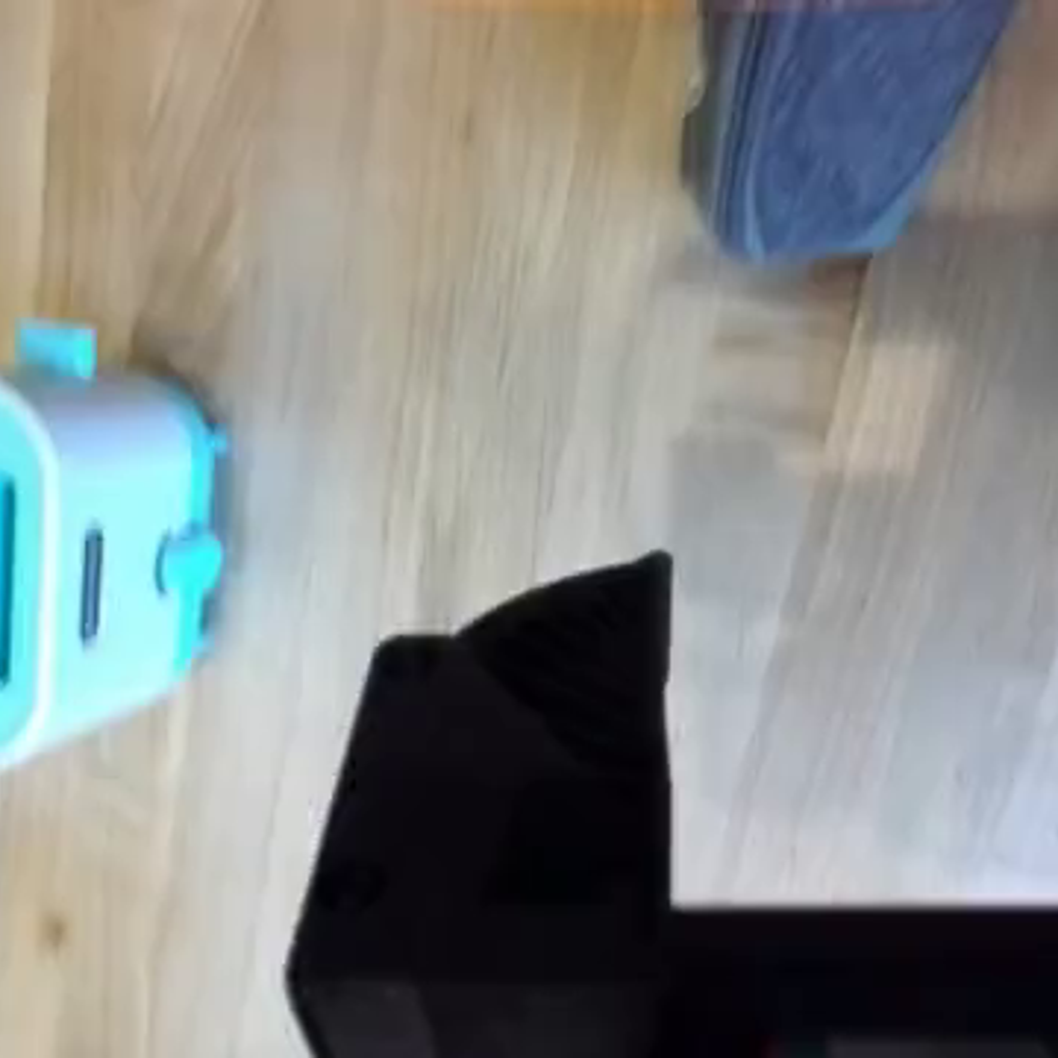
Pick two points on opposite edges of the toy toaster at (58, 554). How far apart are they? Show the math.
Physical size ≈ 14.2 cm
Edges: (58, 324), (58, 742)
Size in the image = 742 - 324 = 418 px
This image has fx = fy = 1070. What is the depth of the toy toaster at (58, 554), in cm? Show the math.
Distance = focal length * physical size / size in the image = 1070 * 14.2 / 418 = 36.3 cm
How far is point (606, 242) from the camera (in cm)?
37.1
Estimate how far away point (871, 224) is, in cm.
32.2
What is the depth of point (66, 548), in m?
0.34
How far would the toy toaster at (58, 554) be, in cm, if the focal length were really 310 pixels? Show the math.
Distance = focal length * physical size / size in the image = 310 * 14.2 / 418 = 10.5 cm
